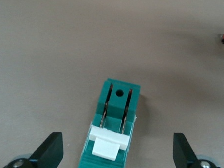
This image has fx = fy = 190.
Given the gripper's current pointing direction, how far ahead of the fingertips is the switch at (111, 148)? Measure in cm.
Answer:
0.9 cm
